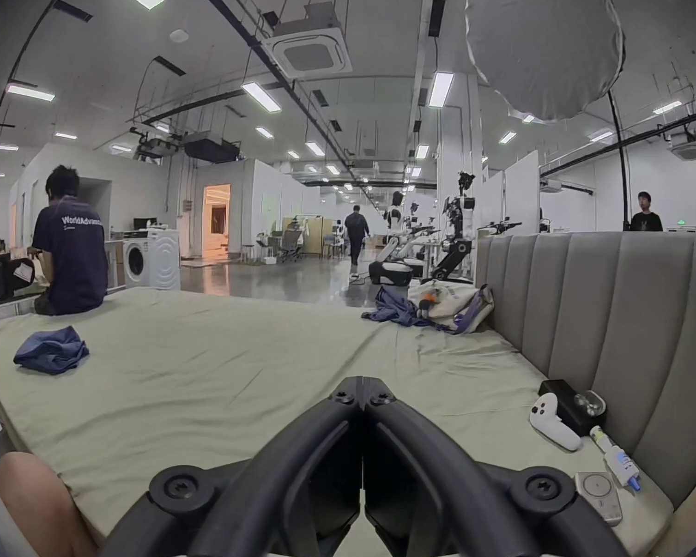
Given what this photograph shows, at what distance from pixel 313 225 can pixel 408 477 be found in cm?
764.1

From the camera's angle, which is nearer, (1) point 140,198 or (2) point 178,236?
(2) point 178,236

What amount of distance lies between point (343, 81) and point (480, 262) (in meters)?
6.882

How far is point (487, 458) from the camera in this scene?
0.965 ft

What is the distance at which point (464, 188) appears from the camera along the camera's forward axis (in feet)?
8.252

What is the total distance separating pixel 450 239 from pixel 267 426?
8.957 feet

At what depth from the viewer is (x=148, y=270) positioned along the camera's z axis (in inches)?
102.19

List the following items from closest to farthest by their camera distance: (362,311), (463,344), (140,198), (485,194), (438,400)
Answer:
(438,400) → (463,344) → (362,311) → (485,194) → (140,198)

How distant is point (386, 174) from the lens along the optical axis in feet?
25.533

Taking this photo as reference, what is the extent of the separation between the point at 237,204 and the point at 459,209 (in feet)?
20.897

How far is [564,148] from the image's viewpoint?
543.8cm

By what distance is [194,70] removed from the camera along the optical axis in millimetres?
4255

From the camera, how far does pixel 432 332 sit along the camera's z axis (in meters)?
0.853

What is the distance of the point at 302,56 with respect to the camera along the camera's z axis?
2727 mm

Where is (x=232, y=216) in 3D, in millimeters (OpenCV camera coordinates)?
(-3325, -1735, 6937)

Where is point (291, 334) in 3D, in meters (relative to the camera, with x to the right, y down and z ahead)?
(-0.182, 0.179, 0.826)

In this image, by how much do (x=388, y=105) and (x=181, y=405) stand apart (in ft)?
26.009

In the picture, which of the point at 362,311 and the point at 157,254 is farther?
the point at 157,254

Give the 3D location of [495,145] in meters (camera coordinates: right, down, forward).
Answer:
(4.147, -3.777, 6.031)

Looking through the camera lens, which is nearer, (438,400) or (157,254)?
(438,400)

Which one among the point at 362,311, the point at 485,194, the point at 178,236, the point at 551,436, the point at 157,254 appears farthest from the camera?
the point at 485,194

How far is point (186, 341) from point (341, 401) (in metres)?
0.780

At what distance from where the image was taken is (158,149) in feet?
19.167
